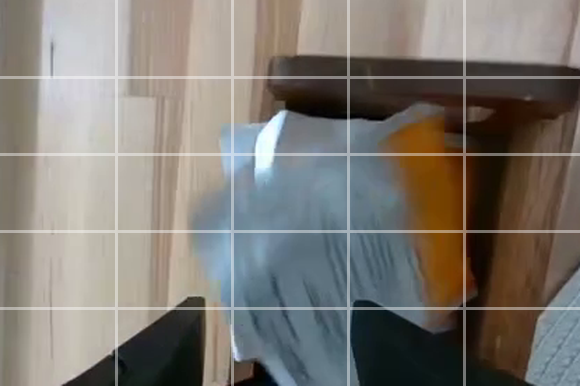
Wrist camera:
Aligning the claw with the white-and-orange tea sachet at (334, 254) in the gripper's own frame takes 1.1 cm to the right and 1.6 cm up.
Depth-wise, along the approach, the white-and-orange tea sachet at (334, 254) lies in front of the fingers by 0.6 cm.
